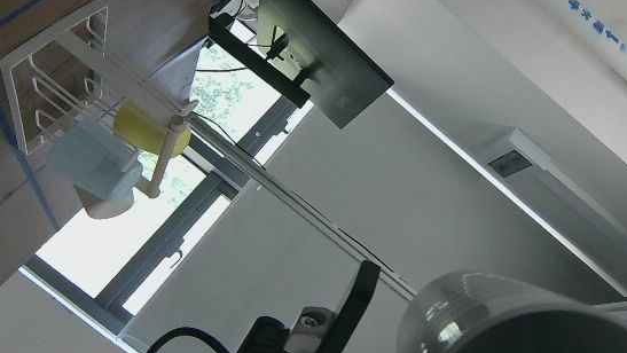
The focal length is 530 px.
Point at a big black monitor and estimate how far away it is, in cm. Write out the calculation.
Pixel: (312, 60)
Edge pixels: (258, 15), (358, 113)
Span in the image = √((358 − 258)² + (113 − 15)²) = 140 px
True span ≈ 31.2 cm
Distance = focal length × true span / span in the image = 530 × 31.2 / 140 = 118.1 cm
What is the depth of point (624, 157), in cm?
240.1
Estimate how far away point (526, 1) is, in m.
2.478
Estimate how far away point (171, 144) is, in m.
0.624
